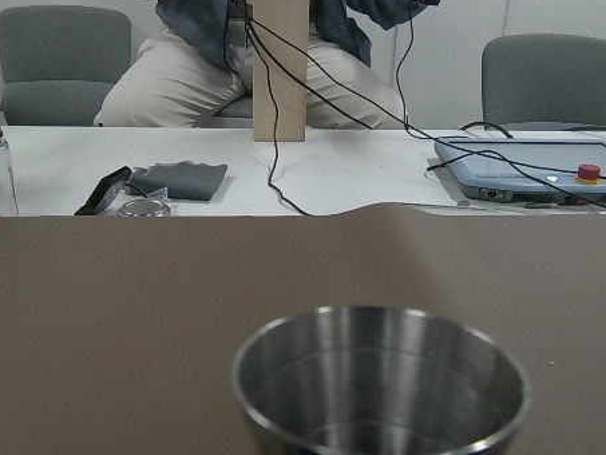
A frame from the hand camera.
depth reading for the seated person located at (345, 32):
145.7 cm
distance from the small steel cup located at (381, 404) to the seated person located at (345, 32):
133.2 cm
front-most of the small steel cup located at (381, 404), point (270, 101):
the small steel cup located at (381, 404)
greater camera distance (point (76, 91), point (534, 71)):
point (76, 91)
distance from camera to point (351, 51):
147.0 cm
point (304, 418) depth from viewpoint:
23.0 cm
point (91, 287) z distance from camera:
40.3 cm
